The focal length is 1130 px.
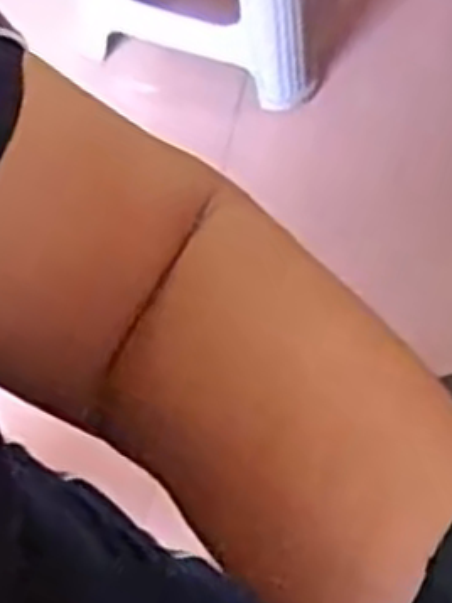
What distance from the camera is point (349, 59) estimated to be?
1943 mm

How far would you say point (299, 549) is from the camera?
29.2cm

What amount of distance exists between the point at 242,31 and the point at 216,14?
4.5 cm

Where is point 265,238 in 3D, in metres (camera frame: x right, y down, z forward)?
(0.013, -0.020, 0.355)

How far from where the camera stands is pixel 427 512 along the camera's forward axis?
28.2cm

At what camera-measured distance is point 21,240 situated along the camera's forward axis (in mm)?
311

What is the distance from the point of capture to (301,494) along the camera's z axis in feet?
0.959

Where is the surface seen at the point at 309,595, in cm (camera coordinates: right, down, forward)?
(2.2, 7.6, 29.0)

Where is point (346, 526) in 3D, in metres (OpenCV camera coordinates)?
(0.031, 0.057, 0.285)

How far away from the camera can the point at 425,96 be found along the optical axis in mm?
1909

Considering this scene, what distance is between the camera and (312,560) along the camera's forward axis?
289 millimetres

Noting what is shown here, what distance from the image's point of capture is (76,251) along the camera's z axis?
0.321 m

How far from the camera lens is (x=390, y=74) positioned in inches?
75.70
